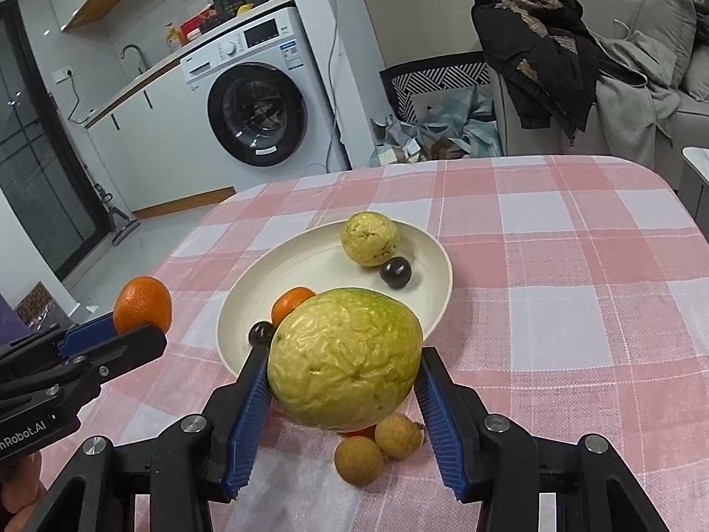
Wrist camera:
### For the orange at column 142, row 303 to have a larger x coordinate than the wrinkled yellow-green fruit at column 344, row 356, which way must the x-axis increase across the image: left or right?
left

### If the image were flipped top to bottom before planning, on which side, left or right, would the orange at column 142, row 303 appear?
left

